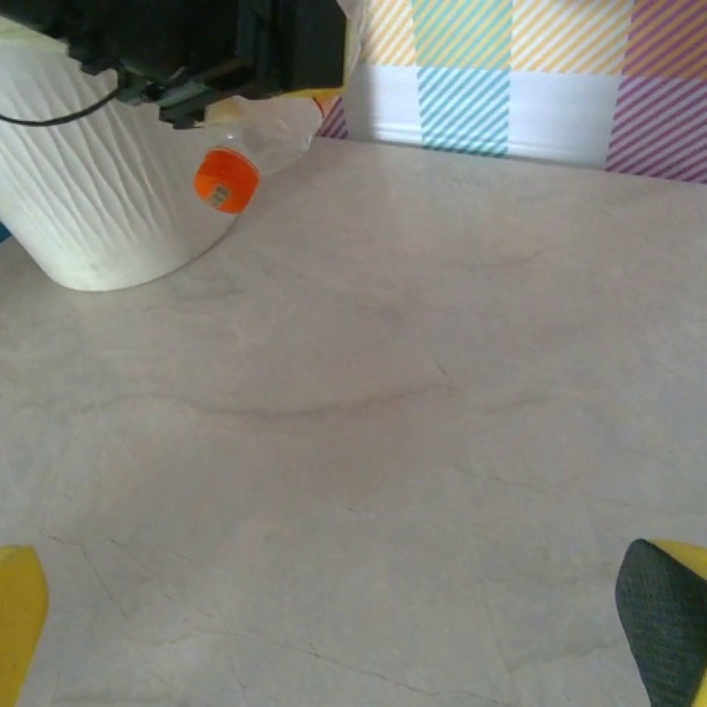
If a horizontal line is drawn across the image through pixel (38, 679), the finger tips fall above it.
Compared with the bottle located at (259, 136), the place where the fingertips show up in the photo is lower.
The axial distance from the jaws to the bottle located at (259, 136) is 27.1 cm.
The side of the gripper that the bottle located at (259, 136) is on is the left.
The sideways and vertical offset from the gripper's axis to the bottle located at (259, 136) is 3.8 cm left and 4.0 cm up.
